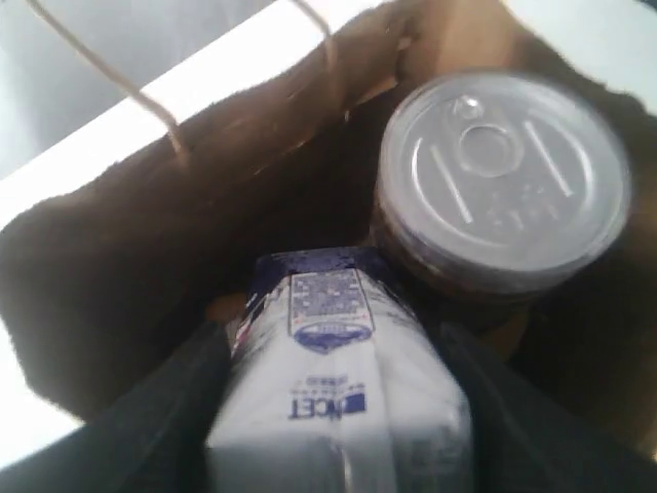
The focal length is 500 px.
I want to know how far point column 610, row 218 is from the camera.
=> about 0.145 m
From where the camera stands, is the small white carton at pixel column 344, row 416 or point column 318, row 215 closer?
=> the small white carton at pixel column 344, row 416
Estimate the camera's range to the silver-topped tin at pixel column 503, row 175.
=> about 0.154 m
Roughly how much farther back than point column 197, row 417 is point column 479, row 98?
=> about 0.075 m
